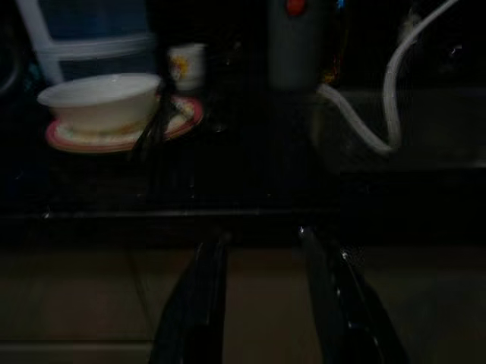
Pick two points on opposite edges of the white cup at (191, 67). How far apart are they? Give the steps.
Physical size ≈ 7.3 cm
Edge pixels: (171, 67), (204, 67)
Size in the image = 204 - 171 = 33 px
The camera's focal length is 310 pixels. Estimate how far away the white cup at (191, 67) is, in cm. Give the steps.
Depth = focal length · physical size / size in the image = 310 · 7.3 / 33 = 68.6 cm
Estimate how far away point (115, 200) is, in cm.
29.6
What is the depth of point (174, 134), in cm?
38.7
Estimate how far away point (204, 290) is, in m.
0.077
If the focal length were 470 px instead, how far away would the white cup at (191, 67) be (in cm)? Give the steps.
Depth = focal length · physical size / size in the image = 470 · 7.3 / 33 = 104.0 cm
